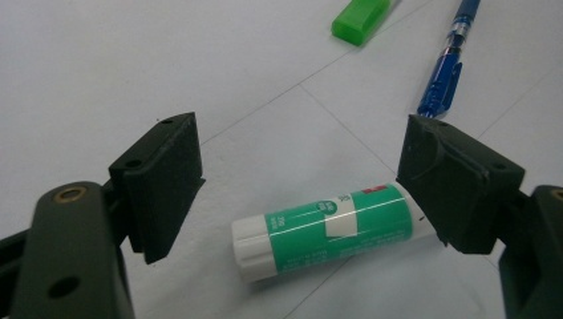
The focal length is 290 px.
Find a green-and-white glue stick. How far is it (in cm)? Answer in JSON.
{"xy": [288, 239], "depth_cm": 11.1}
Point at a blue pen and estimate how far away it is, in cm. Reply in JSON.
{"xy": [434, 105], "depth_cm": 15.9}
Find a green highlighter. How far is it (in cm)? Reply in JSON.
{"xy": [359, 20], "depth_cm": 18.6}
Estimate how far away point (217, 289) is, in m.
0.13
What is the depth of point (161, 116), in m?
0.17
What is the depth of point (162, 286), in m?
0.13
